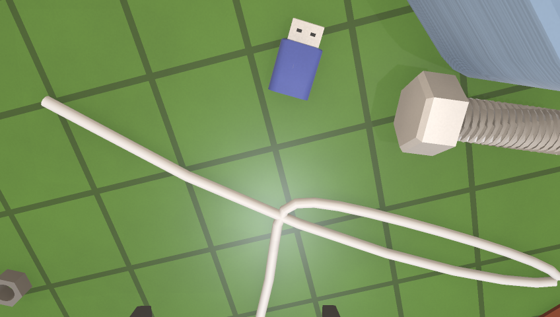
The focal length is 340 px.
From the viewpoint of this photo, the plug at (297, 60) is 149 mm away.
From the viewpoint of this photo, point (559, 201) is 182 mm away.
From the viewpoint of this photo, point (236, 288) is 195 mm away.
